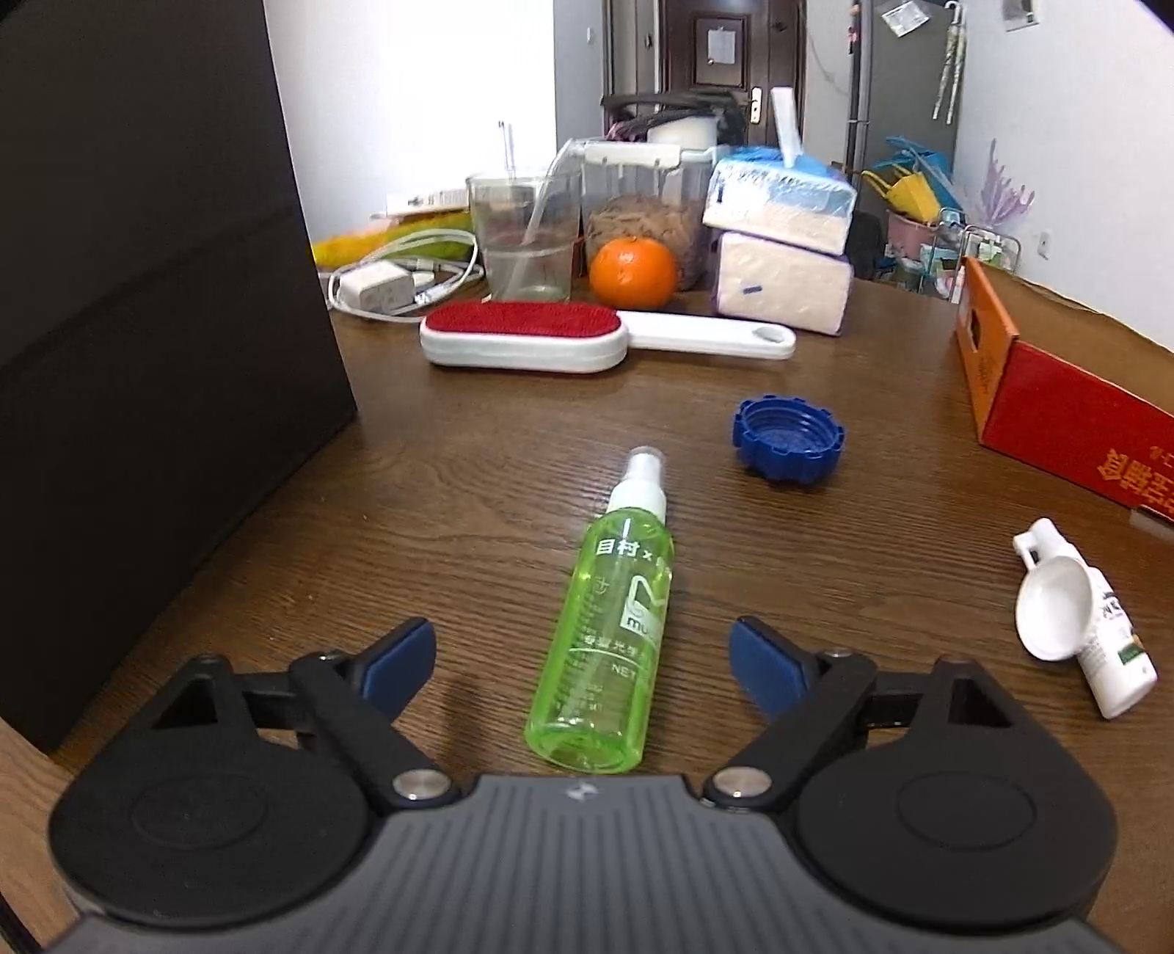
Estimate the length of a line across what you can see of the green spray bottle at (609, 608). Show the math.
True size ≈ 2.9 cm
Opposite edges: (565, 600), (664, 618)
Size in pixels = √((664 - 565)² + (618 - 600)²) = 101 px
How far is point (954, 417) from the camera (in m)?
0.291
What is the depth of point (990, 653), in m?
0.163
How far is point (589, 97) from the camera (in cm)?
252.2
